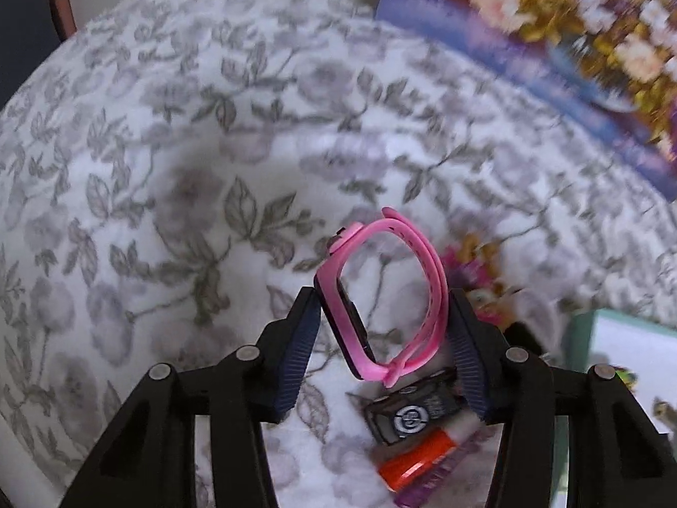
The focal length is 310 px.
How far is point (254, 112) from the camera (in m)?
0.259
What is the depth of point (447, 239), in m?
0.243
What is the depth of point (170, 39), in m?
0.287
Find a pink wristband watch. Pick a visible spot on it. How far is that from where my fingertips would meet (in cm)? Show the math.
Where the fingertips would meet: at (377, 293), depth ≈ 13.1 cm
Pink wristband watch: at (343, 318), depth ≈ 11.1 cm
Forward = object depth - fingertip depth = 11.1 - 13.1 = -2.0 cm
Right of the fingertips ≈ -1.3 cm
Down from the fingertips ≈ 0.5 cm
Straight-line distance = √(forward² + right² + down²) = √((-2.0)² + (-1.3)² + 0.5²) = 2.4 cm
